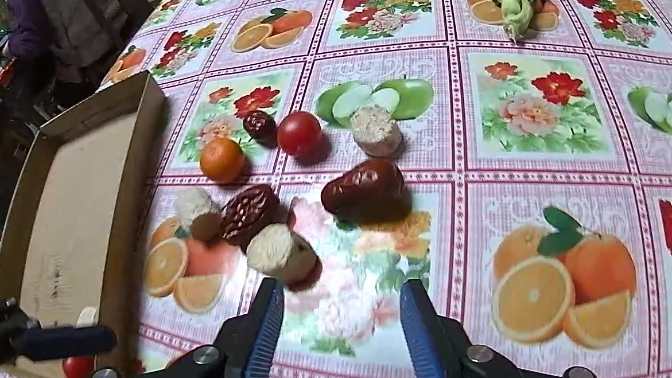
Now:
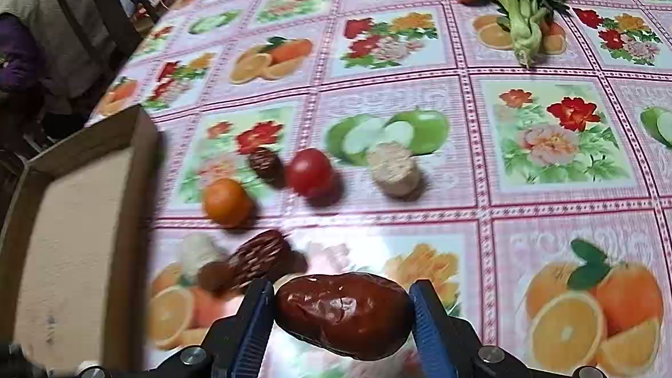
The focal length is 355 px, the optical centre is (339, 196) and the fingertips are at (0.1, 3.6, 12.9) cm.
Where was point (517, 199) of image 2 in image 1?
[493, 164]
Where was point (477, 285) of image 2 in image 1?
[447, 243]
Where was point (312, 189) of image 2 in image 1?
[300, 148]
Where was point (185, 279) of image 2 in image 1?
[181, 231]
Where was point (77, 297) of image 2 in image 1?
[81, 252]
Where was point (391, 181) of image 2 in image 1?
[372, 142]
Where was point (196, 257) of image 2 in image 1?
[192, 209]
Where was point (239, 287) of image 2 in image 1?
[229, 236]
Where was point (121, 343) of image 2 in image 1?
[121, 293]
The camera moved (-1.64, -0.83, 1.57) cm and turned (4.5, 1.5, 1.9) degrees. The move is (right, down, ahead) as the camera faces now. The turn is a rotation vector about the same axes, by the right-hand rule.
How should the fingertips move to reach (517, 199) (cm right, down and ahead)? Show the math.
Same point in image 1: (493, 164)
Lens distortion: too large to triangulate
Estimated depth ≈ 19.1 cm
Right of the camera ≈ 10.5 cm
Down from the camera ≈ 0.2 cm
Offset = (right, down, depth) - fingertips = (10.5, 0.2, 19.1) - (0.1, 3.6, 12.9) = (10.4, -3.4, 6.2) cm
Between the fingers? no
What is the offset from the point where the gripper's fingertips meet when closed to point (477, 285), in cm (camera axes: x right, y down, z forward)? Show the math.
Same point in image 1: (447, 243)
Lens distortion: too large to triangulate
Estimated depth ≈ 17.3 cm
Right of the camera ≈ 7.3 cm
Down from the camera ≈ 4.7 cm
Offset = (right, down, depth) - fingertips = (7.3, 4.7, 17.3) - (0.1, 3.6, 12.9) = (7.2, 1.1, 4.4) cm
Between the fingers? no
